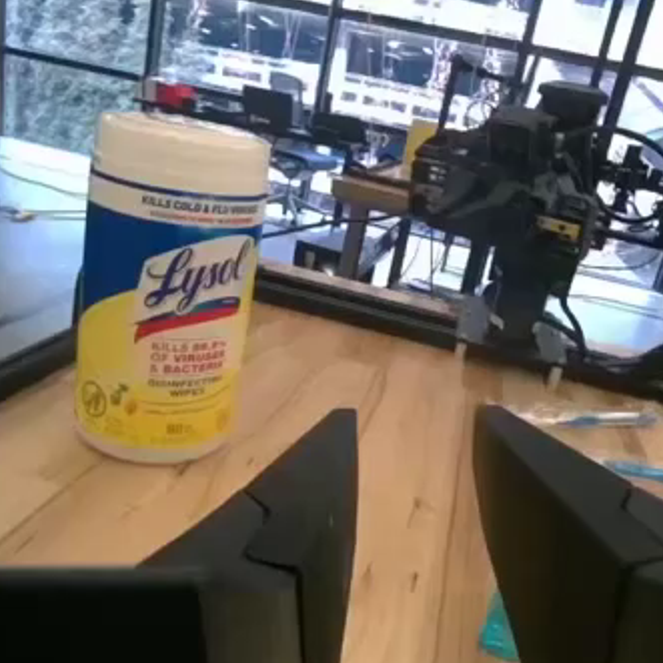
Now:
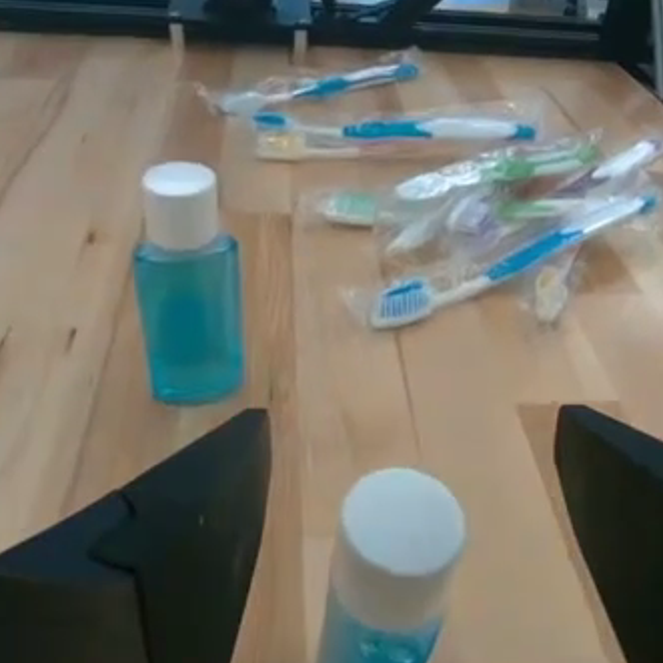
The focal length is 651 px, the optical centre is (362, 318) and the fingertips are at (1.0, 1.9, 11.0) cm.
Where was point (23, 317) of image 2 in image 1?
[378, 554]
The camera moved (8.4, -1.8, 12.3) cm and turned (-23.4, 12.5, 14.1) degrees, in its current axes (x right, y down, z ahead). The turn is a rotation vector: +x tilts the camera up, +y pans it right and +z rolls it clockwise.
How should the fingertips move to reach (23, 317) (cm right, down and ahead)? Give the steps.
In image 1: (378, 554)
Lens distortion: small
With the camera's turn undone = (378, 554) rotated by (23.4, -12.5, -14.1) degrees = (260, 288)
Shift in x = 260 − 23 = 237 px
Pixels from centre = 260 − 362 = -102 px
Depth = (focal length × move right − pixels from centre × move ahead) ÷ shift = (651 × 8.4 − (-102) × 12.3) ÷ 237 = (5468.4 − (-1254.6)) ÷ 237 = 6723 ÷ 237 = 28.4 cm
Right of the camera = (x − centre x) × depth ÷ focal length = (23 − 362) × 28.4 ÷ 651 = -14.8 cm
Down from the camera = (y − centre y) × depth ÷ focal length = (317 − 318) × 28.4 ÷ 651 = 0.0 cm
Offset = (right, down, depth) − fingertips = (-14.8, 0.0, 28.4) − (1.0, 1.9, 11.0) = (-15.8, -1.9, 17.4) cm
Would closing now pinch that exact spot? no
